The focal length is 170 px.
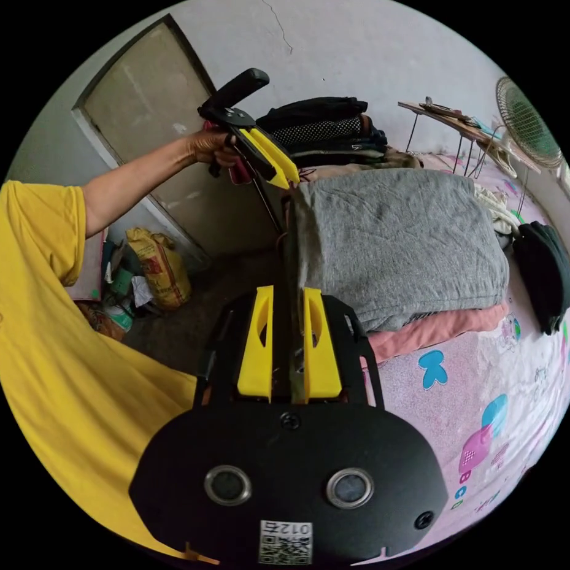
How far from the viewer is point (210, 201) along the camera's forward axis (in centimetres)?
100.9

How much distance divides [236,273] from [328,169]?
104.7cm

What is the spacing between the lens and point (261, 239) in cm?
130.0

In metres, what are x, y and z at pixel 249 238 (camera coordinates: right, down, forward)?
(-0.275, -0.360, 1.287)

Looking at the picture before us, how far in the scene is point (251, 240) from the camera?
4.293 feet

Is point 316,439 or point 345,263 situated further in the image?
point 345,263

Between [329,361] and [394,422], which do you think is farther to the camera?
[329,361]

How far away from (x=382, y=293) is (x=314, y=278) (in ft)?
0.277

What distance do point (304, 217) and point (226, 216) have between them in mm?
1045

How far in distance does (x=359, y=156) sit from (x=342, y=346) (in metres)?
0.621

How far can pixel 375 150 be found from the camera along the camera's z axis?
40.9 centimetres

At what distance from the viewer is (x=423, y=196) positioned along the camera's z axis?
0.208m

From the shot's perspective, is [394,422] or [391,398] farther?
[391,398]

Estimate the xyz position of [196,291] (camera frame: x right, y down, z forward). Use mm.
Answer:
(-749, 49, 1350)

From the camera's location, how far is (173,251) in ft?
3.691

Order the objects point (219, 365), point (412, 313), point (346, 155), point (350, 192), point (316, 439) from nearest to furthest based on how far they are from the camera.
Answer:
point (316, 439)
point (219, 365)
point (412, 313)
point (350, 192)
point (346, 155)

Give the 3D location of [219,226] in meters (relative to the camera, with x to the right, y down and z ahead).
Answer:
(-0.484, -0.430, 1.179)

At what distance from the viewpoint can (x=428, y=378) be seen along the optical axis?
281 millimetres

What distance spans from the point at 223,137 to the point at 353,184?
8.35 inches

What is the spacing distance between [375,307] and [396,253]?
0.082 meters

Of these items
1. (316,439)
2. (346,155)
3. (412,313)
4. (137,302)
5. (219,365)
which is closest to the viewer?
(316,439)

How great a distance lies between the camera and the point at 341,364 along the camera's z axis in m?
0.067

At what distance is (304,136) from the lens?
1.325ft
